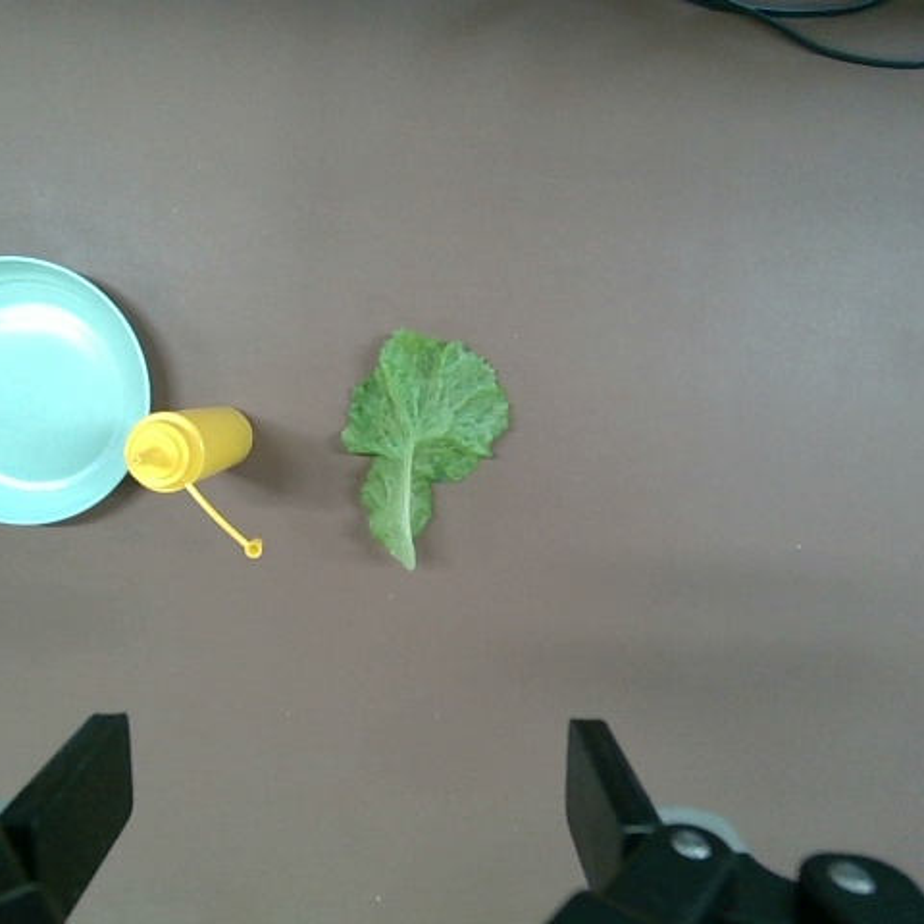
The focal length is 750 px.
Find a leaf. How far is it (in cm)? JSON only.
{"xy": [428, 412], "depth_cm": 55.0}
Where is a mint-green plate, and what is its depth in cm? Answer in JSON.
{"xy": [18, 370], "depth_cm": 56.4}
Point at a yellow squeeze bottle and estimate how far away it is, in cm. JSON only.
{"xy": [176, 447], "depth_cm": 42.3}
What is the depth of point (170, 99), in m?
0.546
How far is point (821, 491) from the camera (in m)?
0.571
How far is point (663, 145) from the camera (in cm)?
54.3
